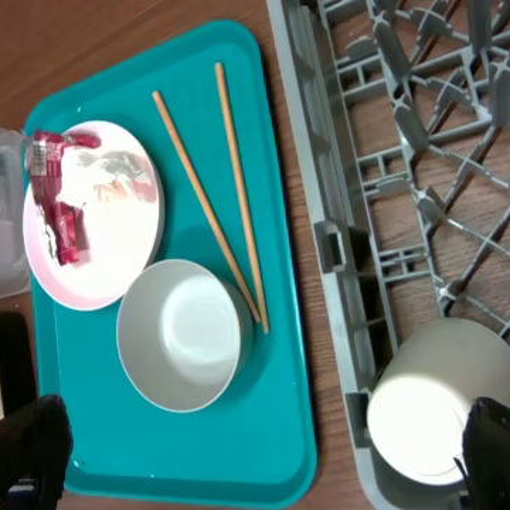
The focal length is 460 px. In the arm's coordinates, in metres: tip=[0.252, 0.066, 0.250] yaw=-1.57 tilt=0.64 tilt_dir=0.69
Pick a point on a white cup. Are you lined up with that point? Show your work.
White cup: at (438, 404)
Where the gripper would land, going straight down: (420, 320)
Gap right in the picture ≈ 0.022 m
Gap up in the picture ≈ -0.029 m
Picture right, in the arm's axes = (cos(yaw), sin(yaw)) = (cos(-1.57), sin(-1.57)) = (0.001, -1.000)
Picture up, in the arm's axes = (-sin(yaw), cos(yaw)) = (1.000, 0.001)
Move = gap right * picture right + gap up * picture up = 0.022 * (0.001, -1.000) + (-0.029) * (1.000, 0.001) = (-0.029, -0.022) m
New position = tip + move = (0.252, 0.066) + (-0.029, -0.022) = (0.223, 0.044) m
Length of the move = sqrt((-0.029)^2 + (-0.022)^2) = 0.036 m
Lined up (within 0.02 m)? 0.036 >= 0.02, so no
